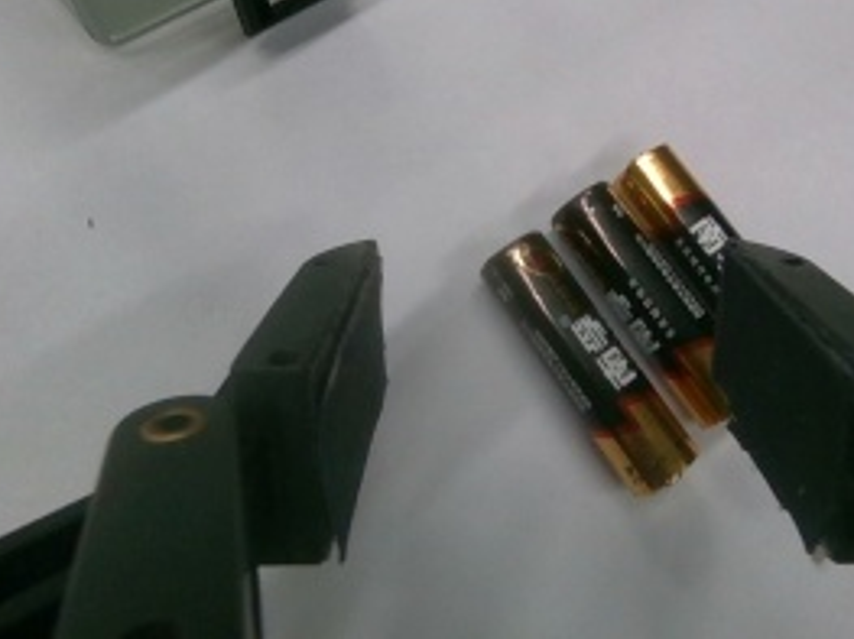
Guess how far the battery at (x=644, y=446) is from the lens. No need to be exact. 12cm.
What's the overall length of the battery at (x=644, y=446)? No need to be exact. 5cm.
